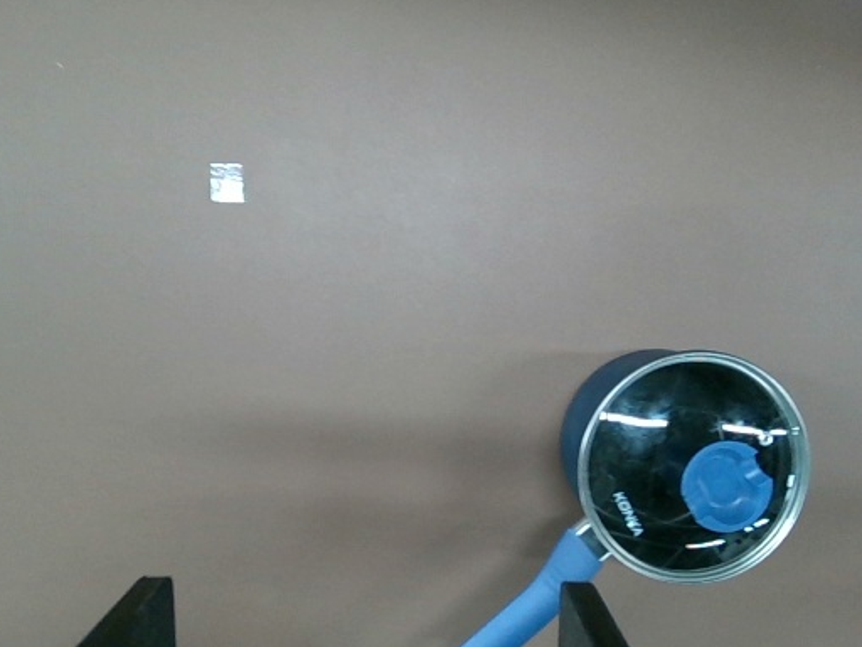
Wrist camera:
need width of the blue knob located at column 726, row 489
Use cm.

roughly 5.4 centimeters

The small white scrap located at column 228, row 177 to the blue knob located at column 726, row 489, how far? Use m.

roughly 0.437 meters

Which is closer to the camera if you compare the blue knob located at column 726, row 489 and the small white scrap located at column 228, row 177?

the blue knob

